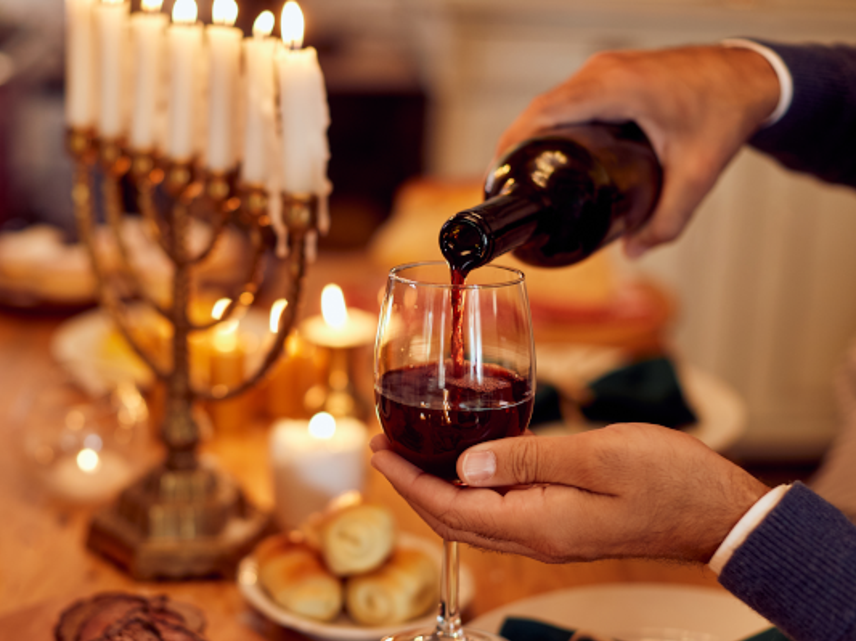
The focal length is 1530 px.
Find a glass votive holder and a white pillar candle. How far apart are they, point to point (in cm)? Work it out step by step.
Glass votive holder: at (84, 440), depth ≈ 107.5 cm
White pillar candle: at (315, 465), depth ≈ 101.5 cm
Offset across the image ≈ 16.4 cm
Depth offset = 107.5 − 101.5 = 6.0 cm
Distance = √(offset across the image² + depth offset²) = √(16.4² + 6.0²) = 17.5 cm
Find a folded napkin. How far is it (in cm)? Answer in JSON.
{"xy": [625, 397], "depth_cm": 115.1}
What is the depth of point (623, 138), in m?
0.990
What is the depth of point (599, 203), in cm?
94.3
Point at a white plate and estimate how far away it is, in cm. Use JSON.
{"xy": [704, 405], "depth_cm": 122.8}
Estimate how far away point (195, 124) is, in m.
0.914
